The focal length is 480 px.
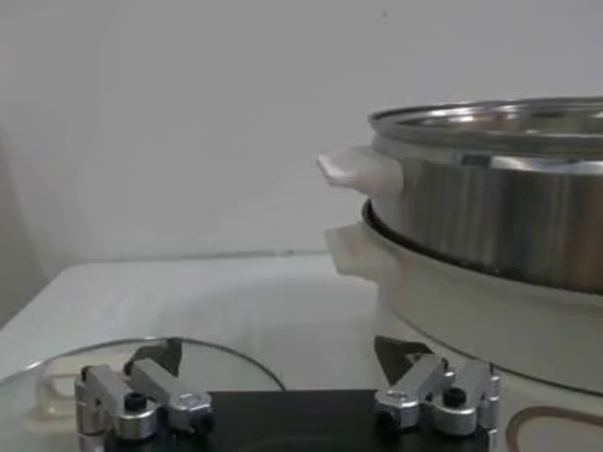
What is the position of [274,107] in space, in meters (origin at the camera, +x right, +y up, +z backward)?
(-0.038, 0.158, -0.645)

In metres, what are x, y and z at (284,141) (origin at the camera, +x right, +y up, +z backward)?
(-0.025, 0.115, -0.659)

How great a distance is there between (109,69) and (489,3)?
1.612 ft

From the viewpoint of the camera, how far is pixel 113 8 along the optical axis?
0.596 metres

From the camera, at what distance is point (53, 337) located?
481mm

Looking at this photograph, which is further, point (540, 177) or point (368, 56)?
point (368, 56)

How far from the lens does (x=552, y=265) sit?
23.8 centimetres

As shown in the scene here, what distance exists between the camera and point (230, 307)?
21.43 inches

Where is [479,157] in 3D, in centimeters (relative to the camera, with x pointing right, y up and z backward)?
(8.7, 3.4, -24.7)

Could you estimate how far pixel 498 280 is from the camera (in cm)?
25.3

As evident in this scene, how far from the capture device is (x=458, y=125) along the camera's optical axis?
432 millimetres

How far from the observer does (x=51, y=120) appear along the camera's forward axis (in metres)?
0.631

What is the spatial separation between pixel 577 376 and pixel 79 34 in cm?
64.0

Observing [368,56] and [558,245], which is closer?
[558,245]

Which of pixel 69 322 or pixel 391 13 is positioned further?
pixel 391 13

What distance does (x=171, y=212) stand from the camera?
679mm

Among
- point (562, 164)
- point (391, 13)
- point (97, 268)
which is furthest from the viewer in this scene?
point (97, 268)

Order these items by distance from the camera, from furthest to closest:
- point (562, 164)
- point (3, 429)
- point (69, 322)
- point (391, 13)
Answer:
point (391, 13), point (69, 322), point (3, 429), point (562, 164)

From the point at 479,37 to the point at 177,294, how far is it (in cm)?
49.8

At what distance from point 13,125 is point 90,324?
32.1cm

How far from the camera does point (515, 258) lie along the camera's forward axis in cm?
24.7

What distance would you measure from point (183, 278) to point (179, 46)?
30.4 cm

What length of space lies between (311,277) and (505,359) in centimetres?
36.8
